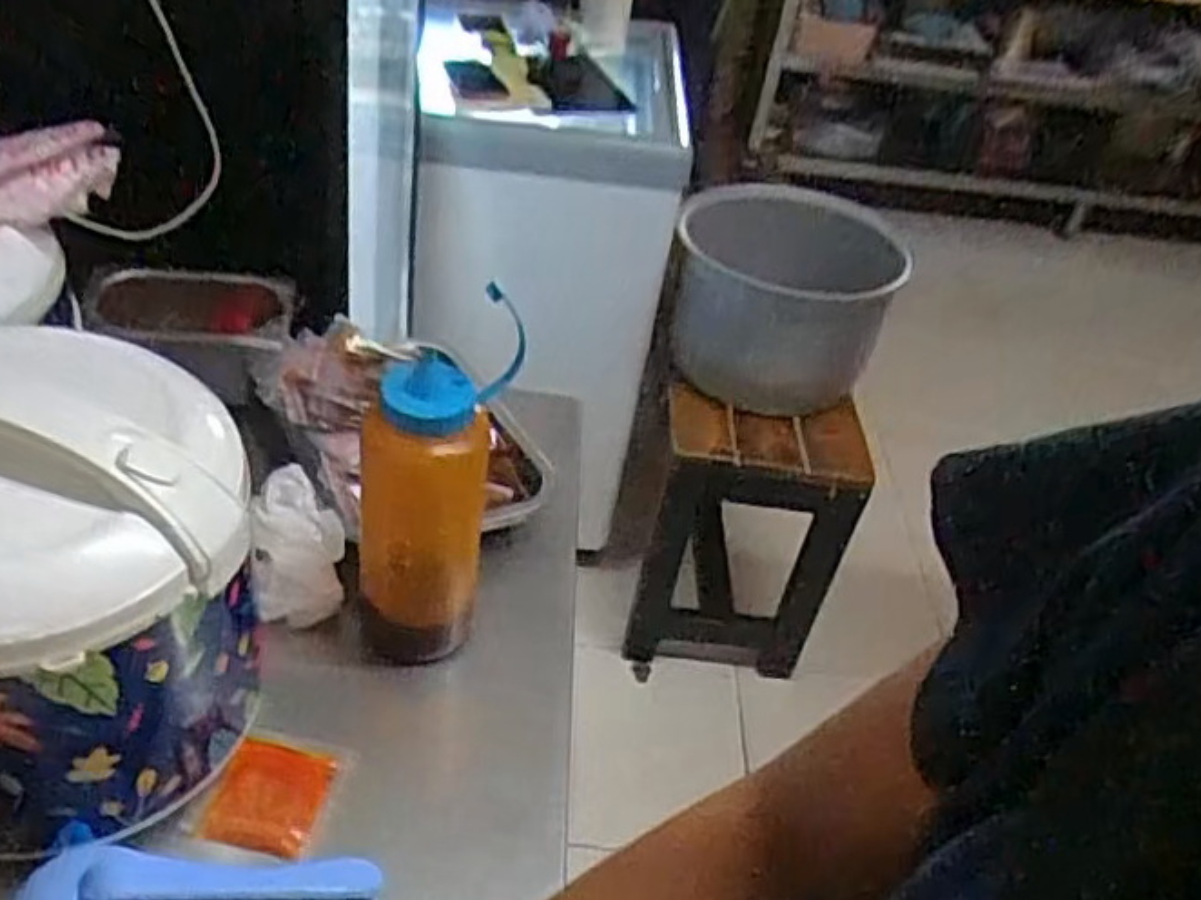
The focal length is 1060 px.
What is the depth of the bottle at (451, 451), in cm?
71.3
